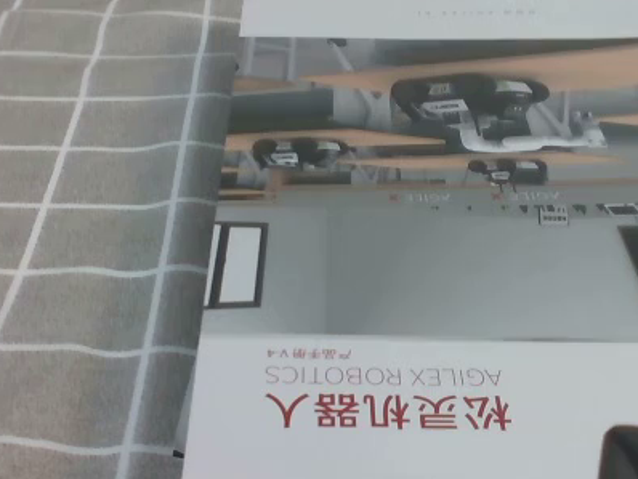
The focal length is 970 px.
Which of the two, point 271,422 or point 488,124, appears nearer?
point 271,422

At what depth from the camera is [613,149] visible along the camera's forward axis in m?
0.359

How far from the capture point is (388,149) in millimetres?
362

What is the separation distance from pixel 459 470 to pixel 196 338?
0.329 ft

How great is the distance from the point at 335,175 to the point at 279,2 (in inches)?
5.64

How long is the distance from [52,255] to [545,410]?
0.181m

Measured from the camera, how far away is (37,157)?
39.3 cm

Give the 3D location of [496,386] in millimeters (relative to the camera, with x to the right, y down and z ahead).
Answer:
(49, 40, 266)

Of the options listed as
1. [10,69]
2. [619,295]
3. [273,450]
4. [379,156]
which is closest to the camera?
[273,450]

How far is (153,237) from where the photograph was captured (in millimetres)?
352

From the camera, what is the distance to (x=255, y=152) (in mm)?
358

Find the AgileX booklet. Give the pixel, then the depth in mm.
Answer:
(486, 249), 312 mm

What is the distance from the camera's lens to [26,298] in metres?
0.328

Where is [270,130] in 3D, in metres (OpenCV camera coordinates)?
(-0.018, -0.041, 0.370)

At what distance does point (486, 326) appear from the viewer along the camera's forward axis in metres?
0.284

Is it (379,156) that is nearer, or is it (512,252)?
(512,252)

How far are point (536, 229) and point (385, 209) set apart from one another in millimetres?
50

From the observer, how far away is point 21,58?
456 millimetres
